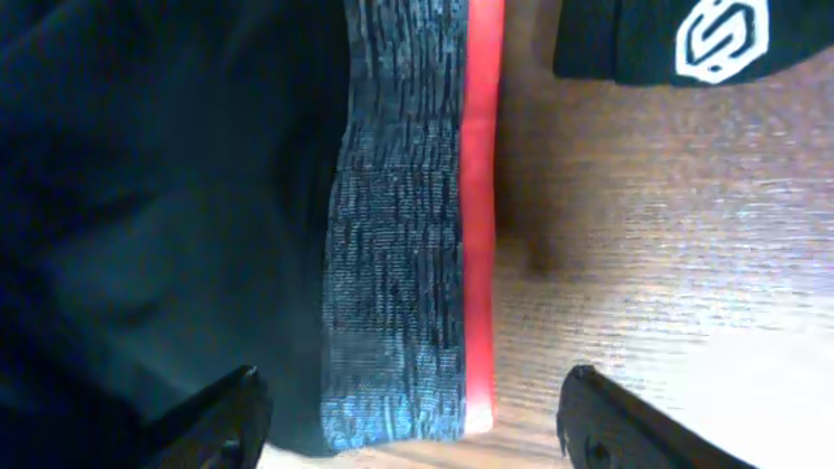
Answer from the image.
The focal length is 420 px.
the dark garment near <684, 43> sideways distance from gripper - Right by 0.061 m.
the dark garment near <684, 43> vertical displacement from end effector boresight, wrist camera - Up by 0.071 m.
tool tip to the dark garment near <684, 43> along axis - 0.032 m.
